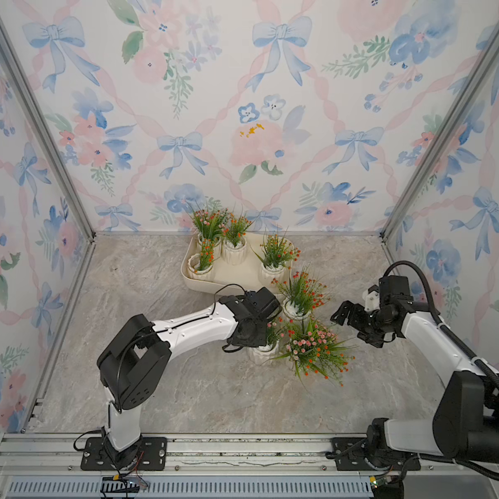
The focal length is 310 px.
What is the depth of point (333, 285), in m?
1.08
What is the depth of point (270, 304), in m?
0.72
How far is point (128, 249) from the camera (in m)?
1.19
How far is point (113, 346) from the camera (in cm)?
50.7
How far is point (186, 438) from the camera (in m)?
0.79
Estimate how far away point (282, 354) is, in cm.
80.1
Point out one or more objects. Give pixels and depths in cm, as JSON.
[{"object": "large pink flowered potted plant", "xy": [314, 349], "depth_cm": 76.3}, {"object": "orange flowered potted gypsophila", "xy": [203, 261], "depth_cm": 102.9}, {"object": "pink flowered potted gypsophila", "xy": [208, 224], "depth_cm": 104.2}]
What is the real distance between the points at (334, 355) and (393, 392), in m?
0.24
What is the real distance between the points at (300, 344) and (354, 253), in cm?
56.6
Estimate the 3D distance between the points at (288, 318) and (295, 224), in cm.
46.4
